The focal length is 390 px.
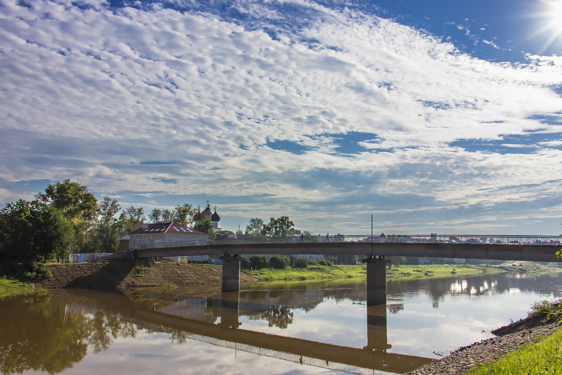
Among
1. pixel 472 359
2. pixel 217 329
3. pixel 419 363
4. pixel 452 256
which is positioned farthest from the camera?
pixel 452 256

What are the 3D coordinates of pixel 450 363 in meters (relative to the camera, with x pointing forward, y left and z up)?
(18.19, -7.99, -8.28)

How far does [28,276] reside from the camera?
50.6 metres

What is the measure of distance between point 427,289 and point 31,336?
56351mm

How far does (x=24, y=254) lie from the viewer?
52562 mm

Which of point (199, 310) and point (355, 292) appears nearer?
point (199, 310)

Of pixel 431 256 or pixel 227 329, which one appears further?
pixel 431 256

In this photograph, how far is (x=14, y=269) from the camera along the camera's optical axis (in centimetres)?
5075

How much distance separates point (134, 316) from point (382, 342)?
22224 mm

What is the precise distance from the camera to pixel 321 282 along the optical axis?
7969 cm

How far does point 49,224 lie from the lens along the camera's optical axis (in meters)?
54.0

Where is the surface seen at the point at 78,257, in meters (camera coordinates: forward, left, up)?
(65.00, 34.16, -11.81)

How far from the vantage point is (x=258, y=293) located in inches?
2190

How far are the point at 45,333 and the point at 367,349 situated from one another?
21814 millimetres

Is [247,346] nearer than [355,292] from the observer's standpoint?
Yes

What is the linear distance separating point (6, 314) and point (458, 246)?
135 feet

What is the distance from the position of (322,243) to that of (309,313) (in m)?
11.3

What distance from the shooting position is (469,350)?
2027 cm

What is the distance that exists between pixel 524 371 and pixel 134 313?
3341cm

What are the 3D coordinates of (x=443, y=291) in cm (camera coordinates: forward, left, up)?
(6203, -2612, -1670)

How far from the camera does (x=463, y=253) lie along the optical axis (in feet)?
124

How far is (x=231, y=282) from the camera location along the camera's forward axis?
184 feet

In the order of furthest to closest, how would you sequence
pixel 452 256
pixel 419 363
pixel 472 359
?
pixel 452 256 > pixel 419 363 > pixel 472 359
